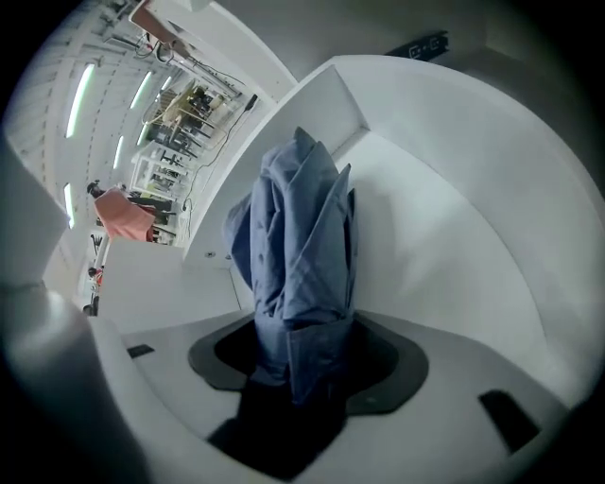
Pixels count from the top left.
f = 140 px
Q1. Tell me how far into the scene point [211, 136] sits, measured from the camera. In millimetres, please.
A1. 1277 mm

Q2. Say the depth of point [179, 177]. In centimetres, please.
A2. 172.0 cm

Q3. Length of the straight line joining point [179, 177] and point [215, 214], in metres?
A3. 2.682 m

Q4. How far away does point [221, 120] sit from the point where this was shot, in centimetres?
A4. 123.0 cm

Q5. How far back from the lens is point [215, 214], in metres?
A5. 0.144 m

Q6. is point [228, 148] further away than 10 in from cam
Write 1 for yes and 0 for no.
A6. 1

